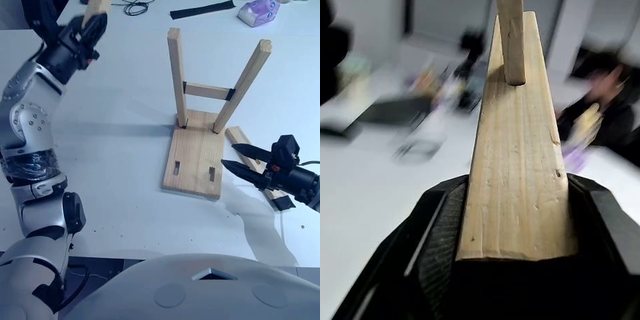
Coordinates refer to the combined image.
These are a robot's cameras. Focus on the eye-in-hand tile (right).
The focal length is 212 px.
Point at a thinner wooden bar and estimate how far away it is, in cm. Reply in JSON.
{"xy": [510, 32], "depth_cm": 10.4}
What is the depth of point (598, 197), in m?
0.067
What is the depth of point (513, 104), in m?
0.114
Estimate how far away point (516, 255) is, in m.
0.067
